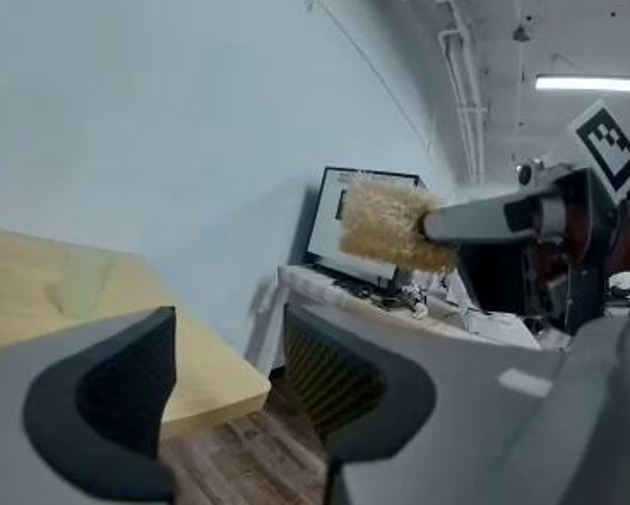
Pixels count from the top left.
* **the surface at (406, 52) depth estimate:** 2.104 metres
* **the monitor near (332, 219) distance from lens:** 1.173 metres
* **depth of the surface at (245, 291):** 1.128 metres
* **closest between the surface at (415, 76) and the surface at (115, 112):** The surface at (115, 112)
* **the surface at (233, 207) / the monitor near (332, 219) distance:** 0.451 metres
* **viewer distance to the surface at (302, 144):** 1.157 metres
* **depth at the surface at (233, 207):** 0.940 metres
